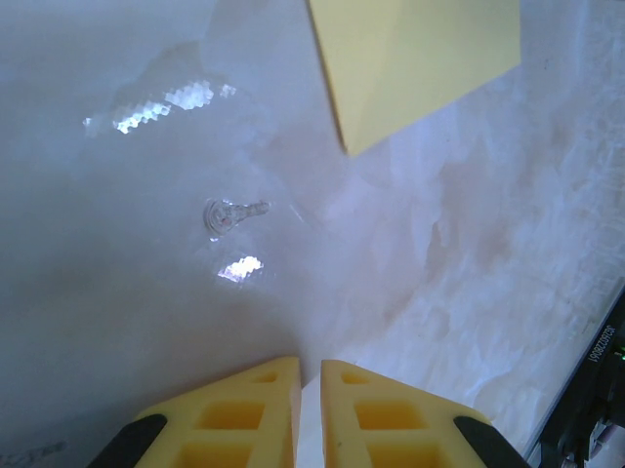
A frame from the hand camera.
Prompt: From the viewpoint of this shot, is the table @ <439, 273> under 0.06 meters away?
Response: No.

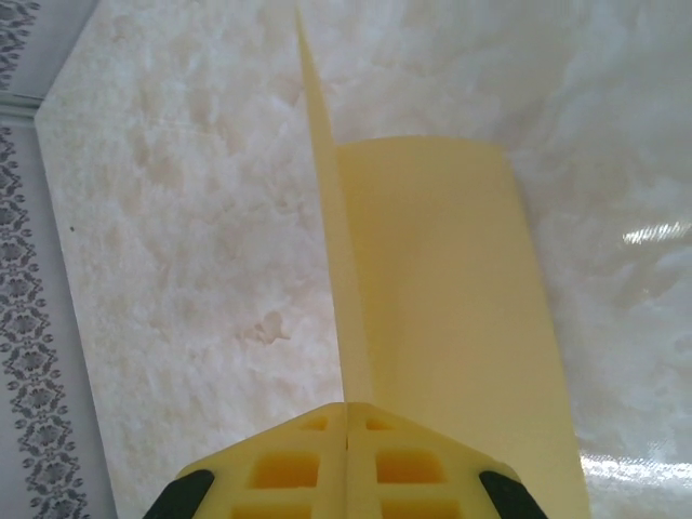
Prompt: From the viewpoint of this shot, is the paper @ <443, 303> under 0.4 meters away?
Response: Yes.

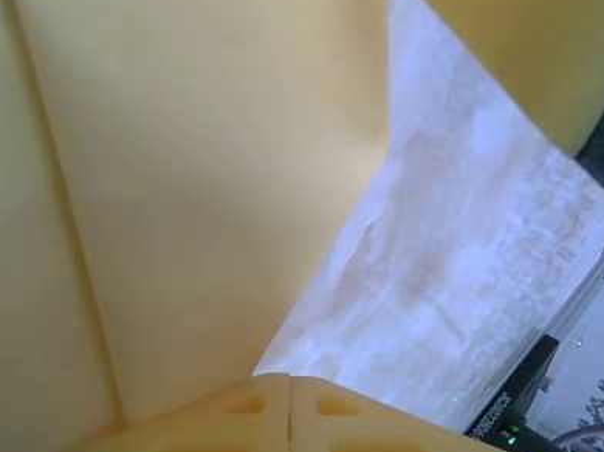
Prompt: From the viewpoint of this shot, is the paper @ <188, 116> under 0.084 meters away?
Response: Yes.

